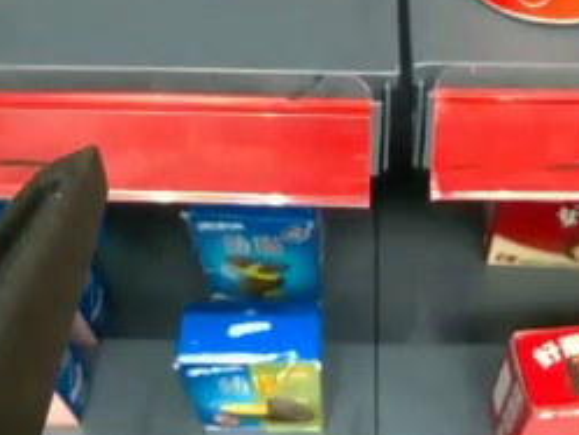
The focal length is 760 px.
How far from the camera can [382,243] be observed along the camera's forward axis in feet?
2.175

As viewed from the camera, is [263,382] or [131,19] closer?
[131,19]

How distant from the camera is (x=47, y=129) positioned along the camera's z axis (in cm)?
26.6

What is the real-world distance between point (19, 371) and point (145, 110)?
0.572 feet

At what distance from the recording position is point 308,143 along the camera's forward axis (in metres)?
0.256

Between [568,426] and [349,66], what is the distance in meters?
0.345

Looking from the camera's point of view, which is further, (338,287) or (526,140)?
(338,287)

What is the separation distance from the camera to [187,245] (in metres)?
0.682

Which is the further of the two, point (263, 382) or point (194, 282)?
point (194, 282)

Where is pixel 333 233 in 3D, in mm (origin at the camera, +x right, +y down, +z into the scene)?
(40, 14, 673)

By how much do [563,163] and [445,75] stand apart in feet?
0.165

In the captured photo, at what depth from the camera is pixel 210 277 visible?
607 mm

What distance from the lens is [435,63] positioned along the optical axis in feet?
0.814

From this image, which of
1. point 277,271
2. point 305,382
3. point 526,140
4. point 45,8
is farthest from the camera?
point 277,271

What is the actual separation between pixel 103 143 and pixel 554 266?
1.555ft

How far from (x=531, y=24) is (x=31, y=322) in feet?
0.693

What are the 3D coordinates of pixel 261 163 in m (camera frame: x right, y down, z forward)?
(-0.009, -0.018, 0.262)

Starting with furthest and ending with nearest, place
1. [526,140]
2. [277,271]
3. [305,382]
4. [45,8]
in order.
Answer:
[277,271] > [305,382] > [45,8] > [526,140]

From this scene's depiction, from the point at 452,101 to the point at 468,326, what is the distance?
399 millimetres

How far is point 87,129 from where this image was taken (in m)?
0.264

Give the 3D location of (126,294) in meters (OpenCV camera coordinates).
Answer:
(-0.136, 0.065, 0.660)

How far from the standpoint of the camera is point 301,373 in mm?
492

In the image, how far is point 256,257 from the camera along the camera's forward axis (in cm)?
58.0
